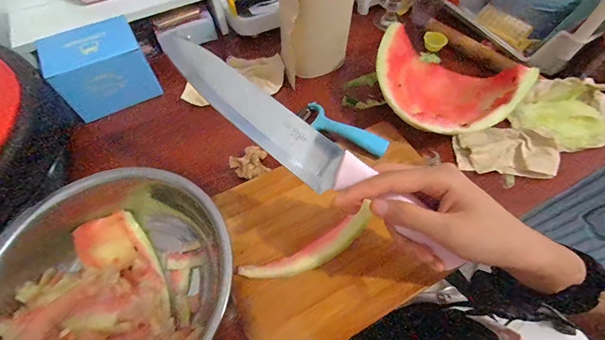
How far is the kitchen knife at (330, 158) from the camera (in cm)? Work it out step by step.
Edges: (162, 45), (464, 264)
Physical size parallel to the image plane ≈ 30.1 cm
Size in pixels = √((464 − 162)² + (264 − 45)²) = 373 px
Focal length ≈ 300 px
Distance = focal length × physical size ÷ size in pixels = 300 × 30.1 ÷ 373 = 24.2 cm
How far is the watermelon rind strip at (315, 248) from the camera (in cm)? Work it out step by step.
Edges: (237, 274), (369, 204)
Physical size parallel to the image plane ≈ 15.6 cm
Size in pixels = √((369 − 237)² + (274 − 204)²) = 149 px
Distance = focal length × physical size ÷ size in pixels = 300 × 15.6 ÷ 149 = 31.4 cm
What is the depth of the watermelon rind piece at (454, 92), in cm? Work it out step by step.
Edges: (379, 45), (526, 93)
Physical size parallel to the image plane ≈ 20.6 cm
Size in pixels = √((526 − 379)² + (93 − 45)²) = 155 px
Distance = focal length × physical size ÷ size in pixels = 300 × 20.6 ÷ 155 = 39.9 cm
